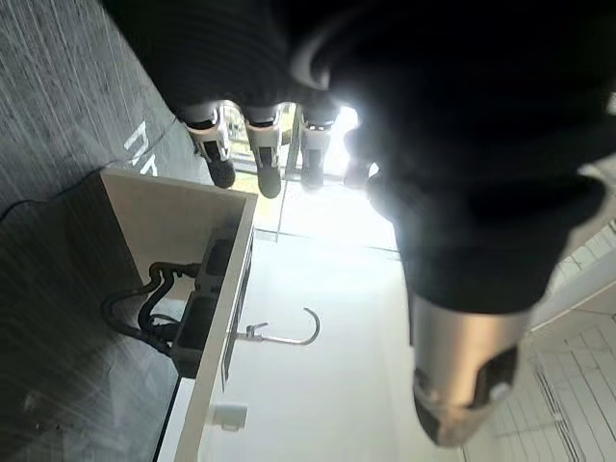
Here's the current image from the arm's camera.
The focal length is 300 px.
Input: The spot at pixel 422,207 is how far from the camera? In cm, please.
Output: The depth is 7.8 cm.
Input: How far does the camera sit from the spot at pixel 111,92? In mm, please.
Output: 1247 mm.
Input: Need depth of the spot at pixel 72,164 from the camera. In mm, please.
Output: Approximately 1097 mm.
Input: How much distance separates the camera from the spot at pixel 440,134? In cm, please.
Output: Roughly 6.8 cm.
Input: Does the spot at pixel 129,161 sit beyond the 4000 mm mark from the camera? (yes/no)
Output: no
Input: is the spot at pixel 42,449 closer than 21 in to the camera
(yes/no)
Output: no
